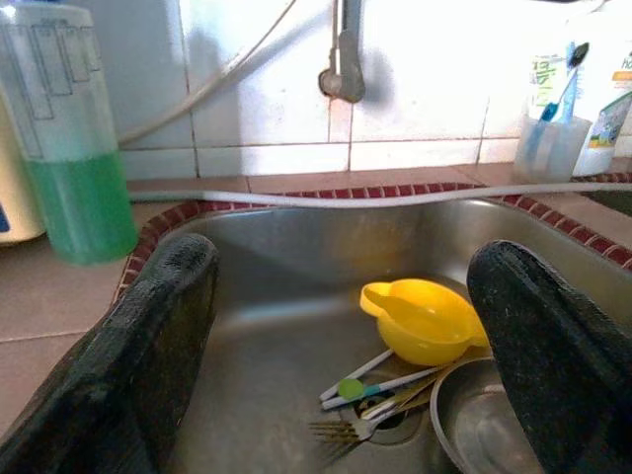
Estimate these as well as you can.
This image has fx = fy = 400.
i need the depth for the green soap bottle at (69, 149)
=> Roughly 25.5 cm.
Which lies at a shorter distance from the camera: pixel (566, 304) or pixel (142, 38)?
=> Pixel (566, 304).
What distance is there between the green soap bottle at (69, 149) and pixel (142, 38)?
=> Roughly 19.8 cm.
Depth difference? pixel (450, 67) vs. pixel (224, 400).
=> Roughly 11.9 cm.
Give the depth of pixel (188, 378) relative to the camera.
=> Roughly 8.1 cm.
From the camera, how far is pixel (355, 34)?
=> Roughly 43.8 cm.
Pixel (83, 201): less than 50 cm from camera?
=> Yes.
